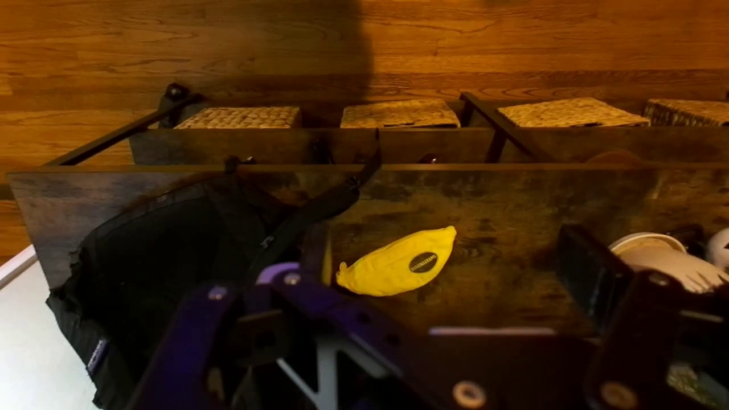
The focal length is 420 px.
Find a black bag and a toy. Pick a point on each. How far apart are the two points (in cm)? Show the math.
Black bag: at (166, 245), depth ≈ 63.6 cm
Toy: at (381, 267), depth ≈ 69.4 cm
Difference in the image plane ≈ 33.3 cm
Depth difference = 69.4 − 63.6 = 5.8 cm
Distance = √(difference in the image plane² + depth difference²) = √(33.3² + 5.8²) = 33.8 cm
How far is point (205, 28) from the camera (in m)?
1.293
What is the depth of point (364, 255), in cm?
71.7
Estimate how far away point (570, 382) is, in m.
0.081
